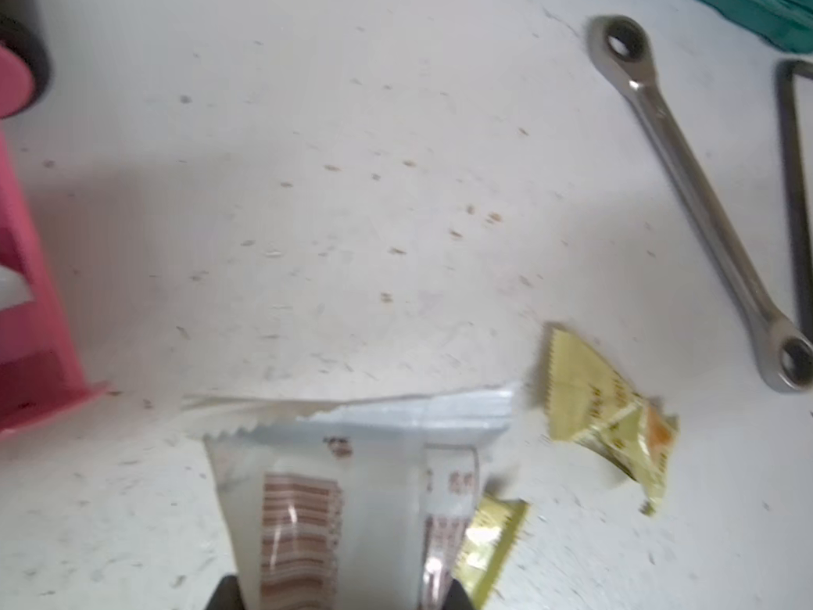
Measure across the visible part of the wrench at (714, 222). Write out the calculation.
Actual size: about 22.9 cm
Edges: (604, 17), (804, 390)
Apparent size = sqrt((804 - 604)^2 + (390 - 17)^2) = 423 px
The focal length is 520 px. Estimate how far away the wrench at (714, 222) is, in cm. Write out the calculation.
Distance from the camera = focal length * actual size / apparent size = 520 * 22.9 / 423 = 28.2 cm
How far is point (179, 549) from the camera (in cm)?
21.8
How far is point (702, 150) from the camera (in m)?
0.321
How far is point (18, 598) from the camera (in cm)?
20.4
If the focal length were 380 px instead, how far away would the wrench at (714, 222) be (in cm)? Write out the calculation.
Distance from the camera = focal length * actual size / apparent size = 380 * 22.9 / 423 = 20.6 cm
